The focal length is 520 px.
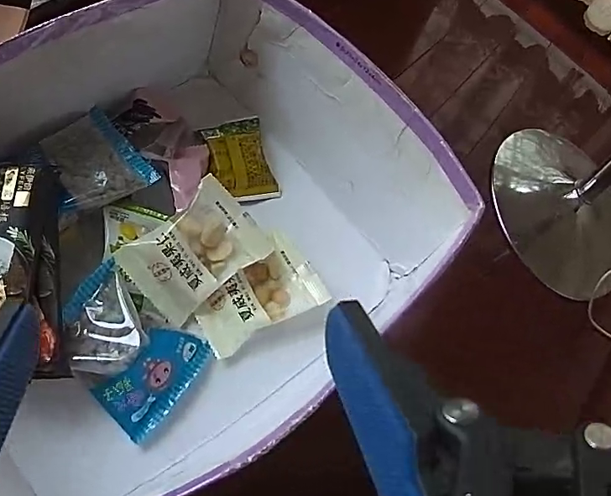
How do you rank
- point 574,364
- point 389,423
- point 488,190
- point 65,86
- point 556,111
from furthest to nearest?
point 556,111
point 488,190
point 574,364
point 65,86
point 389,423

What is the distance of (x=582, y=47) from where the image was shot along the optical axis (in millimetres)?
1403

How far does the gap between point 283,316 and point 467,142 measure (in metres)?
1.00

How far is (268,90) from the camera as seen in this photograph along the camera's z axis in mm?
379

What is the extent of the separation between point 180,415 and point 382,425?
0.25m

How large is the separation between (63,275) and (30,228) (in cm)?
5.2

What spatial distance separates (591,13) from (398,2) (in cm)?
60.3

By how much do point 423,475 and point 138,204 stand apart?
0.979 feet

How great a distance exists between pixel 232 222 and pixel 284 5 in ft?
0.49

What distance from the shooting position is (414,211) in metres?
0.34

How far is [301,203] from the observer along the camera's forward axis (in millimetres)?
391

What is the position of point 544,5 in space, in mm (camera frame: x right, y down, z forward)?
(803, -712, 1395)

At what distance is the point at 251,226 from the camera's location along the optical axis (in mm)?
334

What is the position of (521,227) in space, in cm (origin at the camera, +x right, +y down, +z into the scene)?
(47.4, -3.1, 106.1)

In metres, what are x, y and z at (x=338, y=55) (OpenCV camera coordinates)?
(0.025, -0.122, 0.319)

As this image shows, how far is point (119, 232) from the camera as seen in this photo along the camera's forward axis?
321 mm

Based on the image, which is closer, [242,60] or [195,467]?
[195,467]

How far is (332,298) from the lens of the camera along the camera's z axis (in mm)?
371

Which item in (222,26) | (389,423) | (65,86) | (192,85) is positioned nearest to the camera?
(389,423)

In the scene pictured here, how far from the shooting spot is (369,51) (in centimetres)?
123.5

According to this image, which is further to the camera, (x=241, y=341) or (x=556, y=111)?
(x=556, y=111)

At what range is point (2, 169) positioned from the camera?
0.873ft
